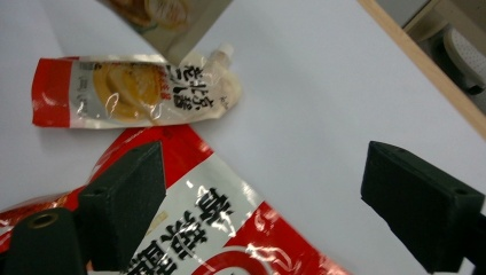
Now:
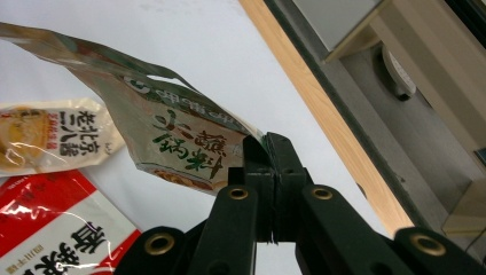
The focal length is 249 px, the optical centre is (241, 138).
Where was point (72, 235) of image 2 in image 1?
[197, 203]
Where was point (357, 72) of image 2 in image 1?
hidden
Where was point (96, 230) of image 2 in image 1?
[221, 200]
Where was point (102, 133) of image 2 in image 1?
[212, 88]
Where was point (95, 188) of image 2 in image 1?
[211, 150]
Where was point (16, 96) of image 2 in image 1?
[120, 50]
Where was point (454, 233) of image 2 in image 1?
out of view
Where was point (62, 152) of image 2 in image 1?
[177, 104]
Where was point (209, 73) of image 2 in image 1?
[309, 34]
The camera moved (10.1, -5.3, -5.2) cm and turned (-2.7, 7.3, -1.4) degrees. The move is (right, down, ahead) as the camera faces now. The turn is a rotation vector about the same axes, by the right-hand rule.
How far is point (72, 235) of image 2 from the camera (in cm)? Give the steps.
Match in image 1: (197, 203)
Lens distortion: small
Corrected for the turn = (197, 203) rotated by (2.7, -7.3, 1.4) degrees = (163, 191)
Disparity in x = 163 - 72 = 91 px
Pixels from centre = 163 - 241 = -78 px
Depth = (focal length * move right - pixels from centre * move ahead) / disparity = (249 * 10.1 - (-78) * (-5.2)) / 91 = (2514.9 - 405.6) / 91 = 2109.3 / 91 = 23.2 cm
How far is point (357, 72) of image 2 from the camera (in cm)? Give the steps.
Match in image 1: hidden, so can't triangulate
Depth by eye ~ 160.4 cm
